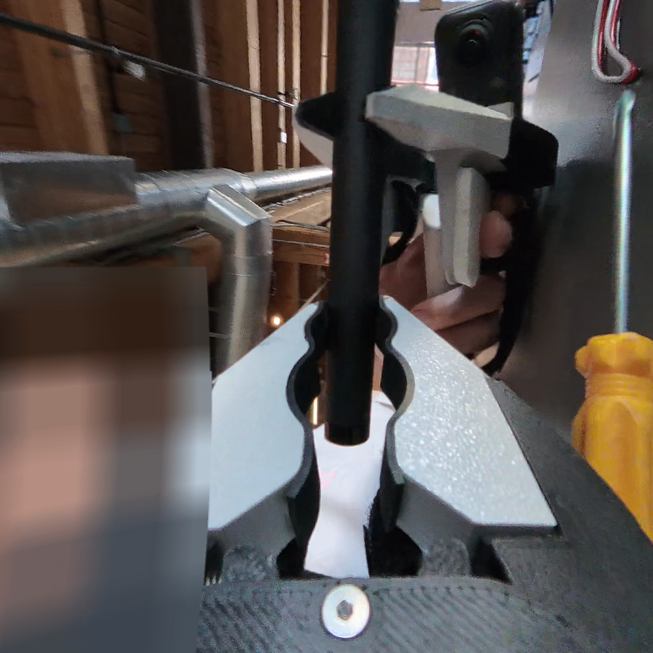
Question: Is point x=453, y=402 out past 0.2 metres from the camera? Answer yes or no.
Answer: no

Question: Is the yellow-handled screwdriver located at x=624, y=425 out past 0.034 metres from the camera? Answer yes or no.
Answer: yes

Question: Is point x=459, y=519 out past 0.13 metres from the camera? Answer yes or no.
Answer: no

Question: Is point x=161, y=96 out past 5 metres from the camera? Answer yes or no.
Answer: no

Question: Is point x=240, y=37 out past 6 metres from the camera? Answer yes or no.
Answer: no

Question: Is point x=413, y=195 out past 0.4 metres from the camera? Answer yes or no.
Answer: no

